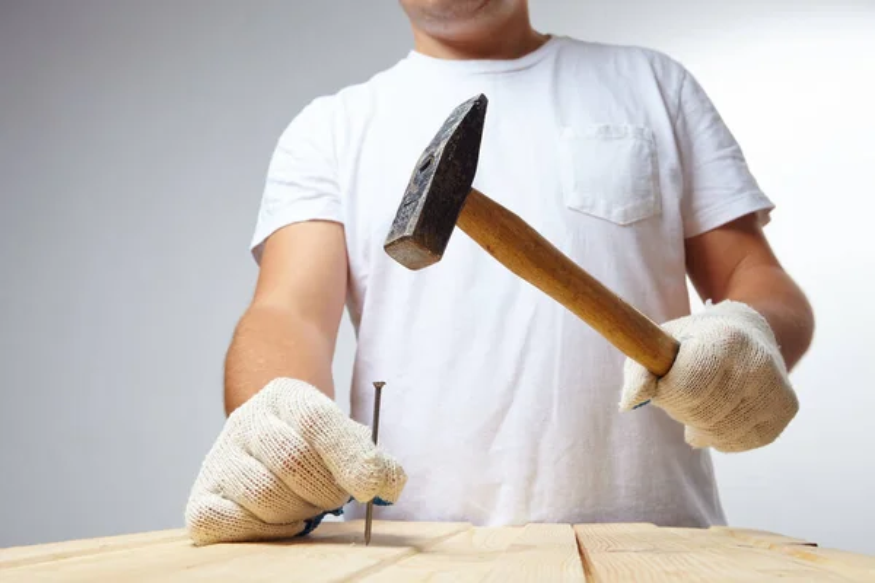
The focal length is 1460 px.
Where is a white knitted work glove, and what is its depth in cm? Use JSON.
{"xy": [288, 467], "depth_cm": 100.7}
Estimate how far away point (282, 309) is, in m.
1.33
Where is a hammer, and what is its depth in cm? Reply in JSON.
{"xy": [509, 241], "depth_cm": 103.8}
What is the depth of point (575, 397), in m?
1.32
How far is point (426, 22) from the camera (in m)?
1.46
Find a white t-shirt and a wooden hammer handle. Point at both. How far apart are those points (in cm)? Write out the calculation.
White t-shirt: at (489, 325), depth ≈ 134.3 cm
Wooden hammer handle: at (565, 282), depth ≈ 105.7 cm
Offset in the image plane ≈ 5.9 cm
Depth offset = 134.3 - 105.7 = 28.6 cm
Total distance = √(offset in the image plane² + depth offset²) = √(5.9² + 28.6²) = 29.2 cm
